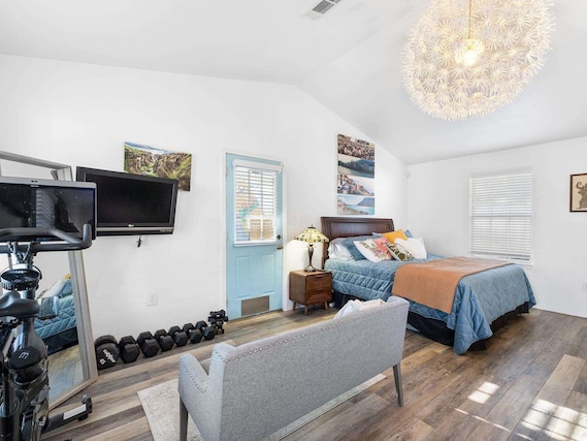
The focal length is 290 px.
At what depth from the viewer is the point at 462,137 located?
13.8 ft

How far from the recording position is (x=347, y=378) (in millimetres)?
1549

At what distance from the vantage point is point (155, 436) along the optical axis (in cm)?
171

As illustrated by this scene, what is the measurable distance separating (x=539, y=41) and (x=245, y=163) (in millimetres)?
2890

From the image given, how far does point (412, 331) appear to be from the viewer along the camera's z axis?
320cm

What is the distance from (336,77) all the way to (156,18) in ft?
7.27

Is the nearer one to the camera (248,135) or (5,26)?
(5,26)

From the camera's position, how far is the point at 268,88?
3.84m

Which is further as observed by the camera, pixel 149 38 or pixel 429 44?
pixel 149 38

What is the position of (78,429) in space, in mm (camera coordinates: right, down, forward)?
(-1285, 1254, 1798)

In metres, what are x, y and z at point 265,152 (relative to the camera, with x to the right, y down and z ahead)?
(-0.36, -0.90, 3.83)

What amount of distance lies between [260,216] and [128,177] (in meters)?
1.58

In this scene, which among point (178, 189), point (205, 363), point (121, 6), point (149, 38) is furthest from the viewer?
point (178, 189)

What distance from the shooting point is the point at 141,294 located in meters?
2.97

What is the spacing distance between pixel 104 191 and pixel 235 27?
1.77 metres

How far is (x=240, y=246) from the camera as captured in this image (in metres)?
3.61

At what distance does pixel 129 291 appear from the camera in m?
2.91

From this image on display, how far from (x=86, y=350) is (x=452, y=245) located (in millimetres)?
5160

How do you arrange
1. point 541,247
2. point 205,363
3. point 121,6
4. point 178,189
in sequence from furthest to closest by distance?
point 541,247 → point 178,189 → point 121,6 → point 205,363

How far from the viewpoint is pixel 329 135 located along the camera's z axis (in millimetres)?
4488

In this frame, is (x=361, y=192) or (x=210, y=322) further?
(x=361, y=192)

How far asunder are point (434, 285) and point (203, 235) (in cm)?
256

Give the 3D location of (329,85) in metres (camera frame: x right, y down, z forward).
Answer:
(0.50, -1.83, 3.88)
